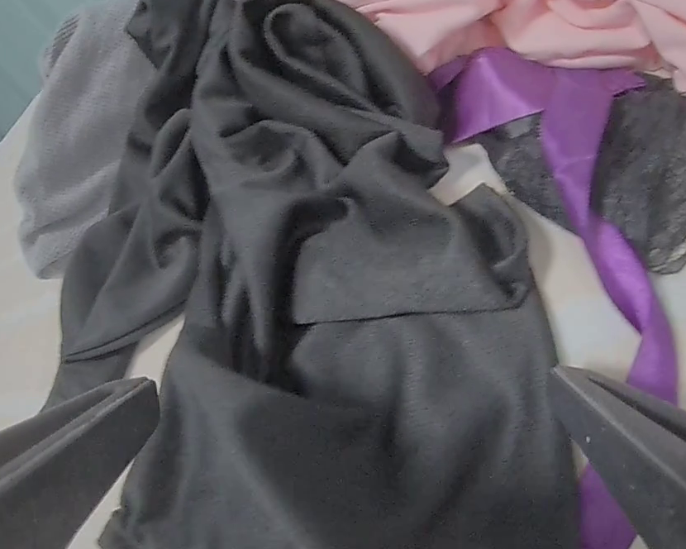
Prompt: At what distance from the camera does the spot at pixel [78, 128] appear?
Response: 23.6 cm from the camera.

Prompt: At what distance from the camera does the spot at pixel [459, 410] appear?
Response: 11.3 cm from the camera.

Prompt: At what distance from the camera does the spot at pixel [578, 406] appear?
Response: 8.6 cm from the camera.

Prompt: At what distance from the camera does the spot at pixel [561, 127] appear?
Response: 12.2 cm from the camera.

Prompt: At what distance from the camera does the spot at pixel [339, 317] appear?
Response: 14.5 cm from the camera.

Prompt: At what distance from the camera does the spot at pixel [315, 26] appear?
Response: 14.5 cm from the camera.

